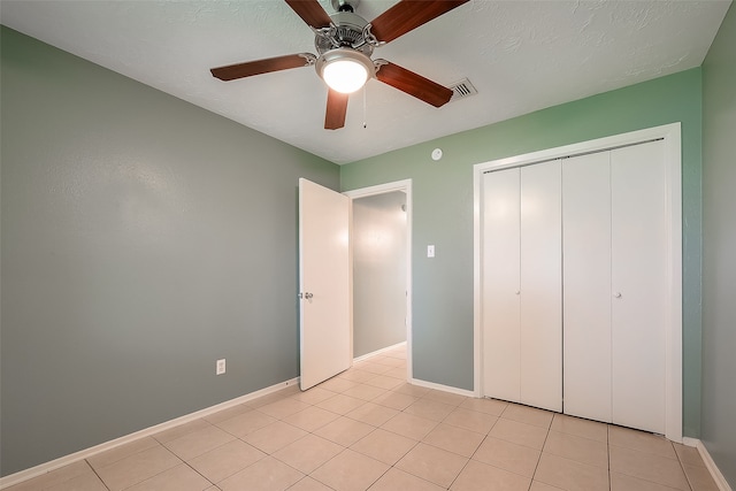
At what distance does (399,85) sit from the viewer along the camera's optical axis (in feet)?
5.47

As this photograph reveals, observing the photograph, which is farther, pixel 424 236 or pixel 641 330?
pixel 424 236

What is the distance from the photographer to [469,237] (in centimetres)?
283

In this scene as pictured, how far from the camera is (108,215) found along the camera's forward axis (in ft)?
6.58

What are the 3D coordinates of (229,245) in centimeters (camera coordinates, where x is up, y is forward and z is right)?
(0, 266, -117)

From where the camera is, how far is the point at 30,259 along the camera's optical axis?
1724mm

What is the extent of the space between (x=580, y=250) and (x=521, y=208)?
0.53 meters

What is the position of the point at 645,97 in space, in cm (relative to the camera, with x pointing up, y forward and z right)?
(101, 215, 189)

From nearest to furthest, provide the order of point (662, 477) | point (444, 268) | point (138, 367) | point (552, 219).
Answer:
point (662, 477) → point (138, 367) → point (552, 219) → point (444, 268)

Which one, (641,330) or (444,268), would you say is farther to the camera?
(444,268)

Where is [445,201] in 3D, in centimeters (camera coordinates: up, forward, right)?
(41, 299, 74)

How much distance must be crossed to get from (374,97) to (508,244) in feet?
5.31

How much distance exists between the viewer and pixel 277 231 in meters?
3.06

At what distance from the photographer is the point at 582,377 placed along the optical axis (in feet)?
7.70

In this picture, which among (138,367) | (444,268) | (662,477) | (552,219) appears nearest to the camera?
(662,477)

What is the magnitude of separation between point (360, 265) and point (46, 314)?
2.86 meters

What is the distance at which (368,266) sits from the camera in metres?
4.19

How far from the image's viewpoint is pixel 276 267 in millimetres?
3033

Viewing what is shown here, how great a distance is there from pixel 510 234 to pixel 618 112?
43.8 inches

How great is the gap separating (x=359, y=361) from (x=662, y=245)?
10.1 ft

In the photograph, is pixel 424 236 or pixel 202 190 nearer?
pixel 202 190

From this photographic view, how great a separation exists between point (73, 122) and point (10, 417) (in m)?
1.66

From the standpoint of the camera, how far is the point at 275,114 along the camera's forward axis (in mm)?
2574
